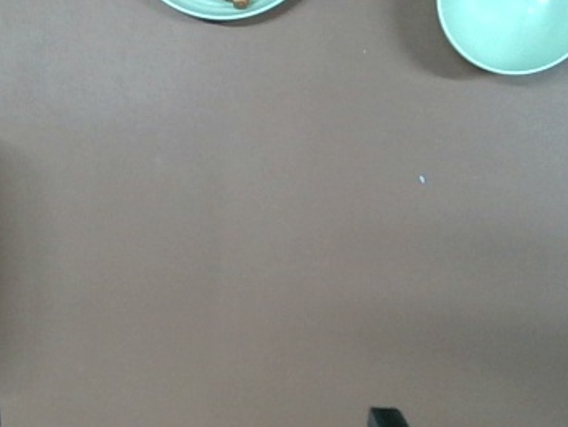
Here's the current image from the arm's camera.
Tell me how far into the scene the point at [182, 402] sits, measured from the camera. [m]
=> 0.651 m
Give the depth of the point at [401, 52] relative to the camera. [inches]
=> 23.7 in
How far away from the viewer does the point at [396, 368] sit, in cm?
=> 64.3 cm
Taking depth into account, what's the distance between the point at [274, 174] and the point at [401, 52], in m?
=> 0.167 m
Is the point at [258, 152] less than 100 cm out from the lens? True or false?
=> True
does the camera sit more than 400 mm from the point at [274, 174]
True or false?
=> True
